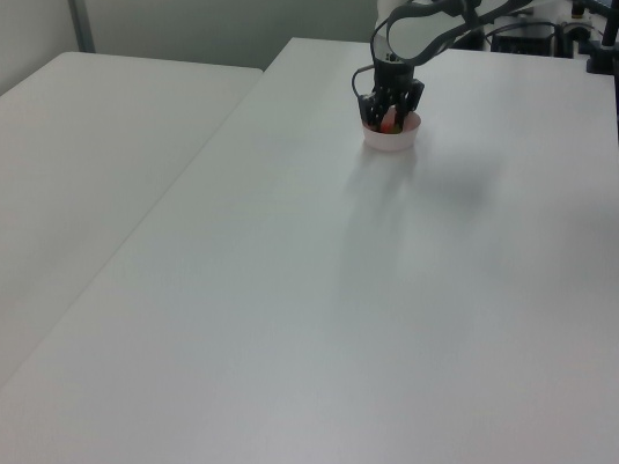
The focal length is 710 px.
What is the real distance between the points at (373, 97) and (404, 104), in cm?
7.5
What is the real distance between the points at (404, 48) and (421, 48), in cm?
2.9
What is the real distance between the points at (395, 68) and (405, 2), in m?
0.130
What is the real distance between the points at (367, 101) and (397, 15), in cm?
22.8
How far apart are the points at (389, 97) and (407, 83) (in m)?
0.045
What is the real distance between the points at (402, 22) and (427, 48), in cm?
5.8
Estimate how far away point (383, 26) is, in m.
1.259
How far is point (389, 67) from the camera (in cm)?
130.3
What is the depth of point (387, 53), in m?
1.281
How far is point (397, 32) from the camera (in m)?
1.138
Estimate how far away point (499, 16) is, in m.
1.043
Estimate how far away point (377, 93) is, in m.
1.349
